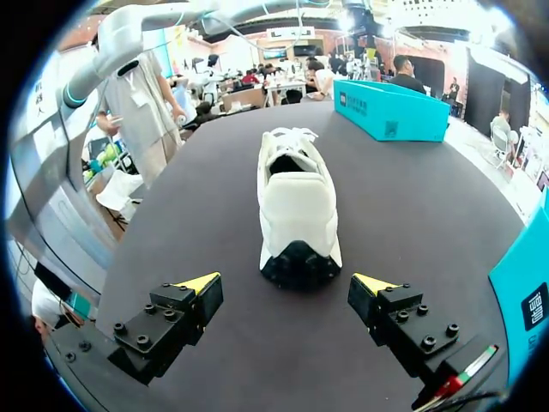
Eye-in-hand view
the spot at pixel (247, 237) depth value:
0.242 m.
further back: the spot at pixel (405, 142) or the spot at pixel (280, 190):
The spot at pixel (405, 142).
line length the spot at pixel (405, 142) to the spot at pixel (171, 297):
0.573 m.
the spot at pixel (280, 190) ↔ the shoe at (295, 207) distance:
0.014 m.
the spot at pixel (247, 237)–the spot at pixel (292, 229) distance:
0.131 m.
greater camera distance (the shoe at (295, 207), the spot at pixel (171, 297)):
The shoe at (295, 207).
